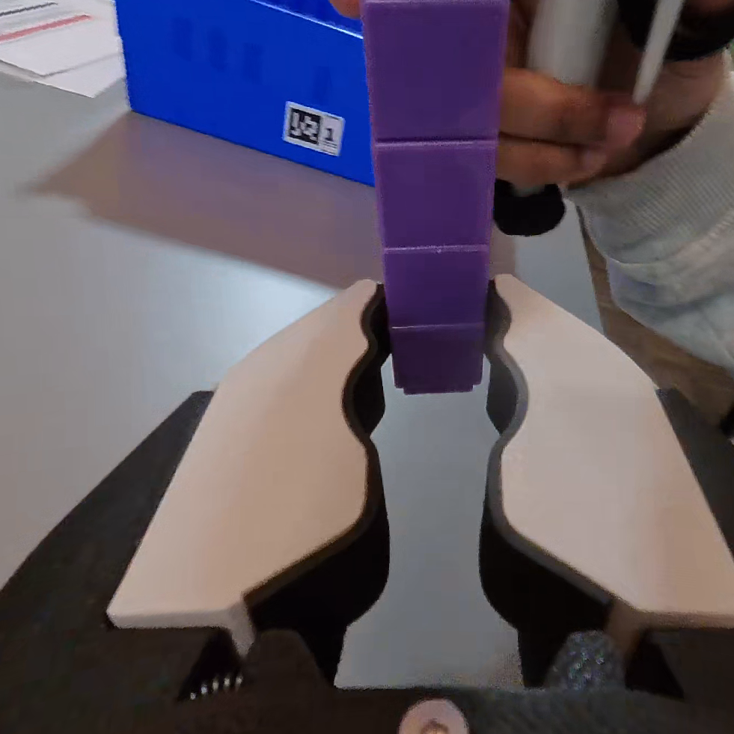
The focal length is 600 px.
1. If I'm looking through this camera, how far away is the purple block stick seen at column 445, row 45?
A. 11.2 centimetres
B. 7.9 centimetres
B. 7.9 centimetres
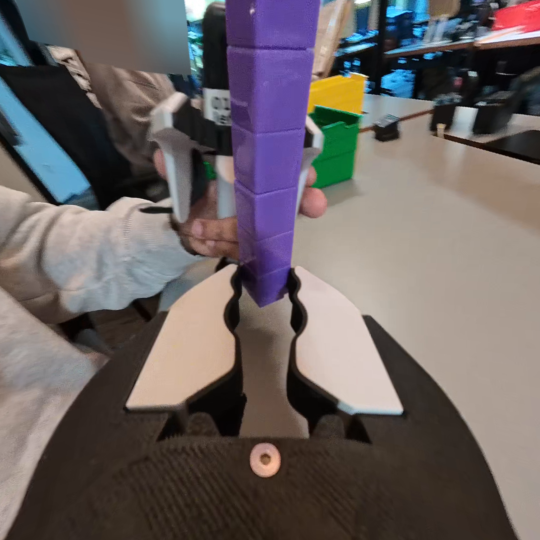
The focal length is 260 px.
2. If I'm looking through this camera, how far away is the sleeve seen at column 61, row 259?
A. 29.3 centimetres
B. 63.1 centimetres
A. 29.3 centimetres
